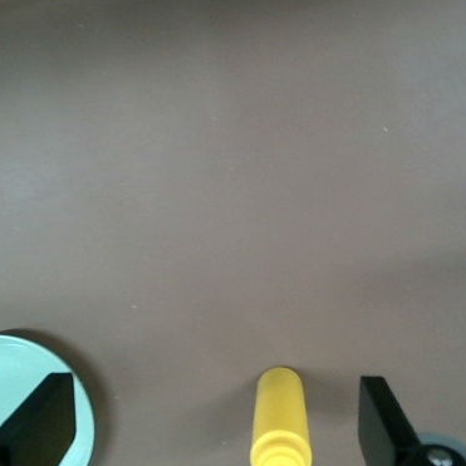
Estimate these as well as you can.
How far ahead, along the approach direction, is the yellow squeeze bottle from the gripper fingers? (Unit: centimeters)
18.4 cm.
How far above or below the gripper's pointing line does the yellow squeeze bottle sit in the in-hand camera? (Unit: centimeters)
Down 14.0 cm.
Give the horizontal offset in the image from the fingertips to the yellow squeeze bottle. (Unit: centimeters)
Right 3.4 cm.
